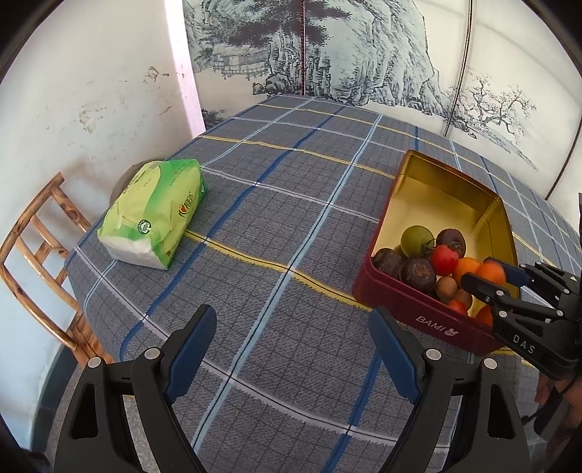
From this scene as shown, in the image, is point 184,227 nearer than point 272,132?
Yes

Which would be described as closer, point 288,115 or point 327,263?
point 327,263

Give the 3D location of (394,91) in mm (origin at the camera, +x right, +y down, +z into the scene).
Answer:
(313, -474, 512)

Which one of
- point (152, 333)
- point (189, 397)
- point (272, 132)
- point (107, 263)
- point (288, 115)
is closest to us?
point (189, 397)

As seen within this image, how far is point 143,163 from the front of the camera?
74.7cm

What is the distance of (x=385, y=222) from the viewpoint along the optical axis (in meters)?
0.250

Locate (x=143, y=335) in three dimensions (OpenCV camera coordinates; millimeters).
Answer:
(-139, 83, 163)

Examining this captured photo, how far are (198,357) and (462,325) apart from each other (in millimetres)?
187

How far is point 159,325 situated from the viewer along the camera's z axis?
0.171 meters

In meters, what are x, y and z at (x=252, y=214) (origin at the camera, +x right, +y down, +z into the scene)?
(-0.046, -0.037, 0.261)

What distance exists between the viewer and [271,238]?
23.8cm

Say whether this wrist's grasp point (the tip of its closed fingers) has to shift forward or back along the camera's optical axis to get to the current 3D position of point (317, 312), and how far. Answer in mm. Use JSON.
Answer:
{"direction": "forward", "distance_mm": 59}

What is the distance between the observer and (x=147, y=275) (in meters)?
0.208

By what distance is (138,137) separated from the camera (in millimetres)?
673

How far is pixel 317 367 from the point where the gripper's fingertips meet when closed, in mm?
71

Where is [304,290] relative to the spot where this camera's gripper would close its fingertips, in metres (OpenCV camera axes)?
(0.011, 0.006, 0.069)

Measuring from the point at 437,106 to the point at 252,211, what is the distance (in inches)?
26.25

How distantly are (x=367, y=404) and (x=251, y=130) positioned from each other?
475mm

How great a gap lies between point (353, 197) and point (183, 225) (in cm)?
21.1

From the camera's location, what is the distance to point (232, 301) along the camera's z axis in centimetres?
19.2

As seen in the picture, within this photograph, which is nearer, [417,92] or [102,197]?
[417,92]

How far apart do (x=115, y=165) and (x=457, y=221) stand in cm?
103.9

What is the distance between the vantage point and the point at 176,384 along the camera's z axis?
59 millimetres

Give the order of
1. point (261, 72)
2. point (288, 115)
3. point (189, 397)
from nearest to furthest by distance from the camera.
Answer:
point (189, 397) < point (288, 115) < point (261, 72)

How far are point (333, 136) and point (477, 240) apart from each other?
31.2 centimetres

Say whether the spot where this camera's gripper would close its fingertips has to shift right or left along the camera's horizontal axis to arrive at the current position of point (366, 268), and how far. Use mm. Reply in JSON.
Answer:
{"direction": "right", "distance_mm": 57}

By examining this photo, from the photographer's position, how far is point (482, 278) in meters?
0.136
